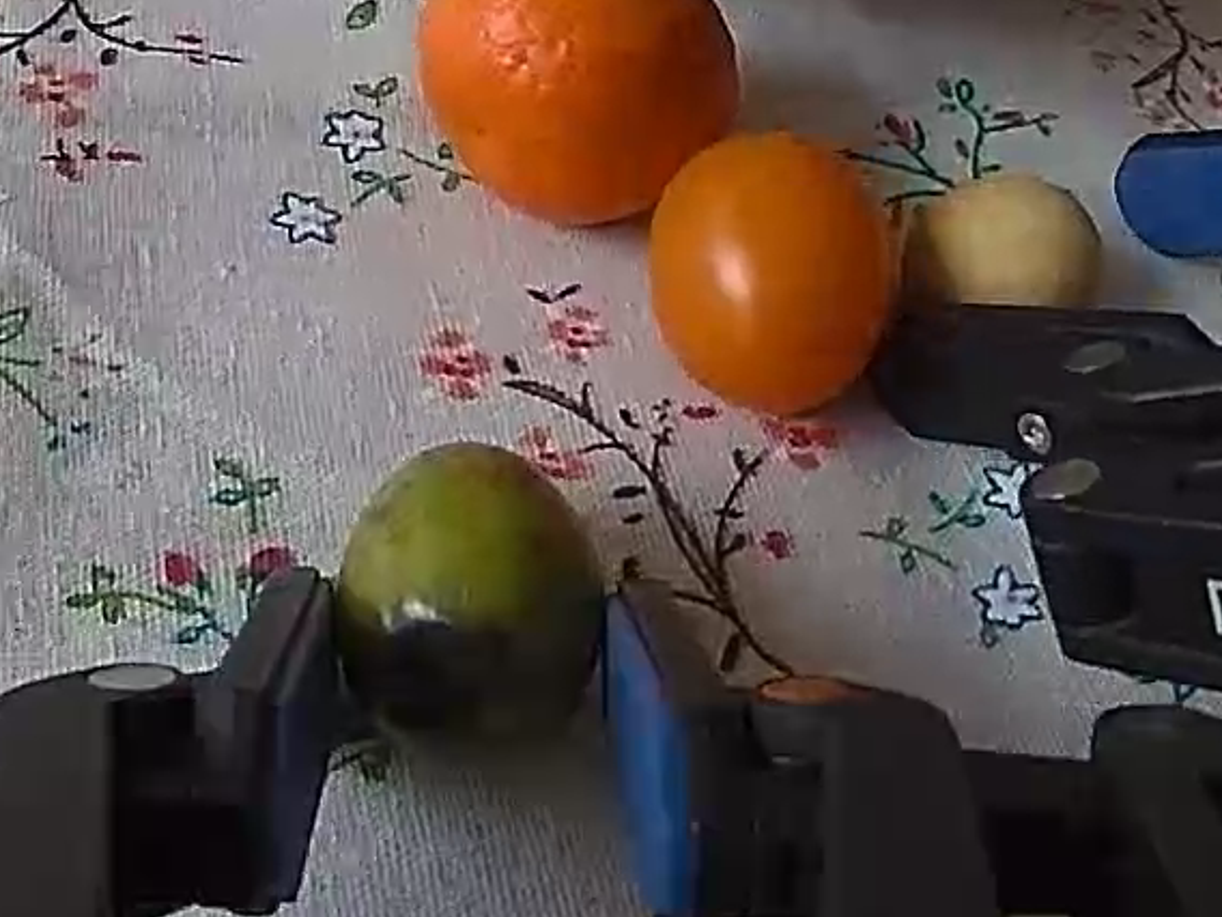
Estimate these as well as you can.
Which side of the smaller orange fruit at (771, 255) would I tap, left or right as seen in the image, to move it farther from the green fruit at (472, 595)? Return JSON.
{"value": "left"}
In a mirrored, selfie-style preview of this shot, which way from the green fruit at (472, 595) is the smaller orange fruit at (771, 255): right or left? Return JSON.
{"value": "left"}
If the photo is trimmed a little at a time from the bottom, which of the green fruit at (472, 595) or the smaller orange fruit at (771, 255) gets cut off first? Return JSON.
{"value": "the green fruit"}
